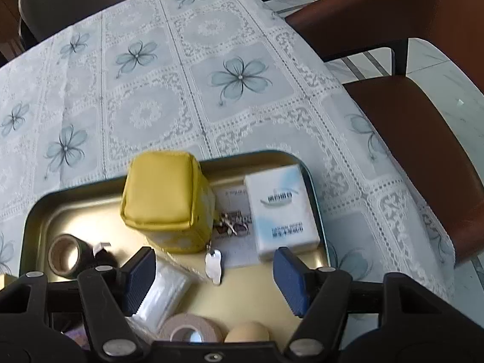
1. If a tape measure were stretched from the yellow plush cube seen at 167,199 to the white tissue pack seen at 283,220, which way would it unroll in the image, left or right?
right
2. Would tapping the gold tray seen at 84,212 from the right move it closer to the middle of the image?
no
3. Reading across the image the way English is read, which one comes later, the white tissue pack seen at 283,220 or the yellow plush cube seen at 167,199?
the white tissue pack
